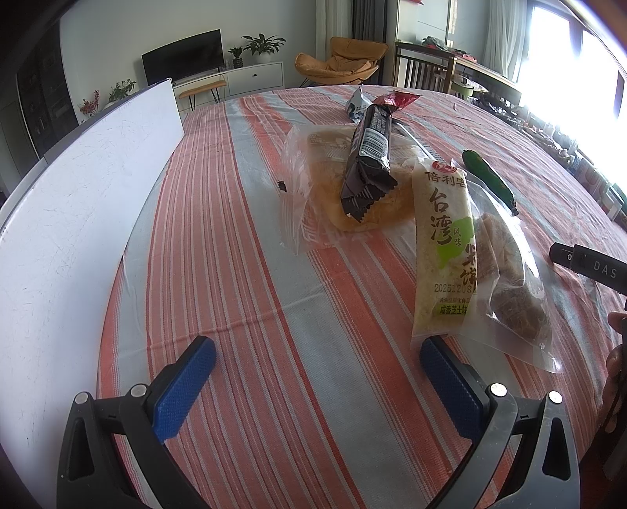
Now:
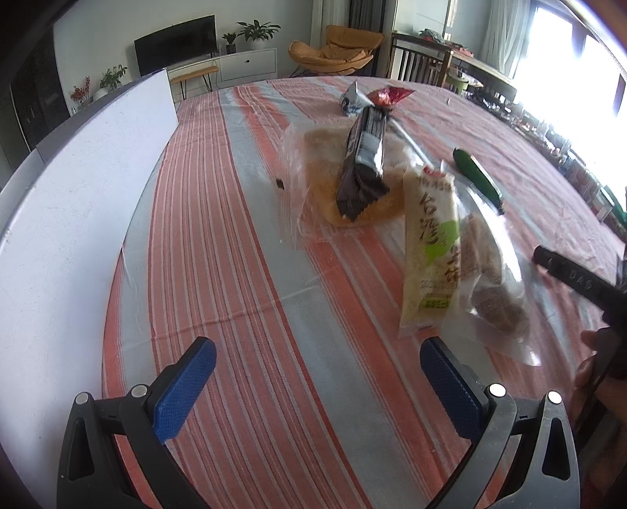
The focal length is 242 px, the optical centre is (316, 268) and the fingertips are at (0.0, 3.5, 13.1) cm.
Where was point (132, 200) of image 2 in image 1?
[135, 208]
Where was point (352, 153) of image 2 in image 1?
[356, 148]
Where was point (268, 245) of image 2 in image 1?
[270, 251]
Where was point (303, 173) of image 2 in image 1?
[305, 173]
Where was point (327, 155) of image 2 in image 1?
[331, 155]
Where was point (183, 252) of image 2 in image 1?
[183, 260]
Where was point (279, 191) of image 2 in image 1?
[282, 193]
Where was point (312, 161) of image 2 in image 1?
[315, 161]
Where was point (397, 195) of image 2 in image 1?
[406, 195]
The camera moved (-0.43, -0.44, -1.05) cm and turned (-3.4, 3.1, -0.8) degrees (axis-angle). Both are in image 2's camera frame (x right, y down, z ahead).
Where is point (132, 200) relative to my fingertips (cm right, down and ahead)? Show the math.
Match in image 1: (135, 208)
Lens distortion: too large to triangulate
Depth by eye ≈ 16.6 cm
Right of the camera ≈ -16.8 cm
Down from the camera ≈ -6.2 cm
From the fingertips = (right, down, depth) - fingertips = (-16.8, -6.2, 16.6) - (0.0, 3.5, 13.1) = (-16.8, -9.7, 3.5) cm
Between the fingers? no
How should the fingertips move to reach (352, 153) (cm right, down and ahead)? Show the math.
Match in image 1: (356, 148)
Lens distortion: large, but it has little effect on this depth
Without the rotation = (356, 148) rotated by (3.4, -3.1, 0.8) degrees = (346, 131)
Parallax in y = 131 - 153 = -22 px
Pixels from centre = 131 - 268 = -137 px
Depth = (focal length × move down - pixels from centre × move ahead) / parallax = (242 × (-0.44) - (-137) × (-1.05)) / (-22) = (-106.48 - 143.85) / (-22) = -250.33 / (-22) = 11.4 cm
Right of the camera ≈ 1.9 cm
Down from the camera ≈ -6.0 cm
From the fingertips = (right, down, depth) - fingertips = (1.9, -6.0, 11.4) - (0.0, 3.5, 13.1) = (1.9, -9.5, -1.7) cm
Between the fingers? no
